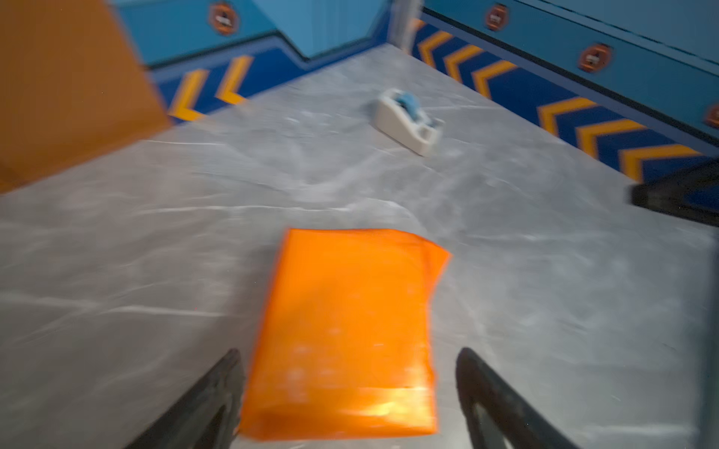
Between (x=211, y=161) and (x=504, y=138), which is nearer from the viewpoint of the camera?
(x=211, y=161)

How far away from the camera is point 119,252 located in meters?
0.289

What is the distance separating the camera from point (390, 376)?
0.179m

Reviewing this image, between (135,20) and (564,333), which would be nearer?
(564,333)

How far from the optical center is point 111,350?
9.31 inches

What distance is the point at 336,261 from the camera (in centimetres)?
22.0

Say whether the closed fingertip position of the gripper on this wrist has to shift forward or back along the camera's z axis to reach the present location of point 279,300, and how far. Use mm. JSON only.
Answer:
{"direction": "forward", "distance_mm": 103}

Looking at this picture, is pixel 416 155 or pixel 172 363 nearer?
pixel 172 363

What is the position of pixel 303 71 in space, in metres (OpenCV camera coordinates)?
(-0.106, -0.306, 0.555)

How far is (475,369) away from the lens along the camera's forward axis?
0.289ft

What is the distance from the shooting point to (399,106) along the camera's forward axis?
418 mm

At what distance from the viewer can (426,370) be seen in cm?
18.5

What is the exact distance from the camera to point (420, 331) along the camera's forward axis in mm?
196

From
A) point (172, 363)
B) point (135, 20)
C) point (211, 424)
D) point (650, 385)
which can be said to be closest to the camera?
point (211, 424)

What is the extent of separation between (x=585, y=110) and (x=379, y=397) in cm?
63.2

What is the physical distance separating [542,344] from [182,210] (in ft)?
1.490

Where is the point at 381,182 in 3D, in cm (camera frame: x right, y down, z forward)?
(4.5, -5.4, 38.6)

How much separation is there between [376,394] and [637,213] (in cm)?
51.0

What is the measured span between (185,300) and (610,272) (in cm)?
52.8

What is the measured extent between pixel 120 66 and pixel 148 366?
1.206ft

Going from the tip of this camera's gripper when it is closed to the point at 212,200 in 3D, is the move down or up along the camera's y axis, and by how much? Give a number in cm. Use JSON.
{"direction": "up", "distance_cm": 7.5}

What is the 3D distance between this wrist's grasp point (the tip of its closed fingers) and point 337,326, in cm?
10.1

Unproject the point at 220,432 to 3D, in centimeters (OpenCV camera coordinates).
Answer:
(-4.1, 6.3, 7.9)

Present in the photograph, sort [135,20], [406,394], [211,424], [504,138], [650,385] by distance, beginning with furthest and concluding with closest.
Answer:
[504,138]
[135,20]
[650,385]
[406,394]
[211,424]

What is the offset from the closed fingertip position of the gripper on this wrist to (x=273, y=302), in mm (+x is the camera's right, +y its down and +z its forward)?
(-62, 11, 103)

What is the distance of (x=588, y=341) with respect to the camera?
11.12 inches

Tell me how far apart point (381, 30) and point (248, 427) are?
0.772 m
